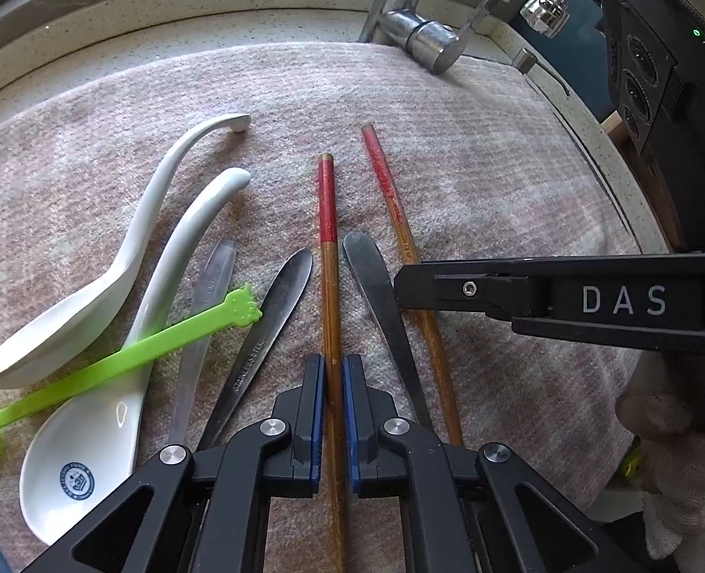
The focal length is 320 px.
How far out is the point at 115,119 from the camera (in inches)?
4.84

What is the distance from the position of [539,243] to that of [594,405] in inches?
4.62

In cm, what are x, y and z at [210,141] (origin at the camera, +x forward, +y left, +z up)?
(13.6, 6.9, 7.1)

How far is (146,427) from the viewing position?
0.093m

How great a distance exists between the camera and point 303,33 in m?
0.253

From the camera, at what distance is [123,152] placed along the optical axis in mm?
119

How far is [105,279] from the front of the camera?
0.091 meters

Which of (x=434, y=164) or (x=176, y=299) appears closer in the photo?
(x=176, y=299)

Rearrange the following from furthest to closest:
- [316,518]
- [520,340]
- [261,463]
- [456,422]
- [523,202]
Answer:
[523,202] → [520,340] → [456,422] → [316,518] → [261,463]

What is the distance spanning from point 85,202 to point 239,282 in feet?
0.284

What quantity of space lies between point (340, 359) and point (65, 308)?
0.112 meters

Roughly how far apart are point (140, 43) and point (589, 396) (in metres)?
0.470

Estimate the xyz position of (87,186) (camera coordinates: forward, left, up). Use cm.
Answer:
(10.9, 12.4, 4.7)

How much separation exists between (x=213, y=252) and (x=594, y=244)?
0.270 m

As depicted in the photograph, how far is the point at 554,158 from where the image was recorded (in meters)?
0.230

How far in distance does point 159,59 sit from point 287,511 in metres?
0.331

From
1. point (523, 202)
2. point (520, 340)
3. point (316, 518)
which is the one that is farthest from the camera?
point (523, 202)

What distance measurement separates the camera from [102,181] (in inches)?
4.42

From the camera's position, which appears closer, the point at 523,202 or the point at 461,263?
the point at 461,263

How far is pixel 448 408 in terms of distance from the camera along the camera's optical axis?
0.426 ft

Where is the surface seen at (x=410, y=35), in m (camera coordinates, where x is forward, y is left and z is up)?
(0.199, -0.050, 0.200)

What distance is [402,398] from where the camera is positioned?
0.128m

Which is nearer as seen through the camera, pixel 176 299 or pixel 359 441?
pixel 359 441
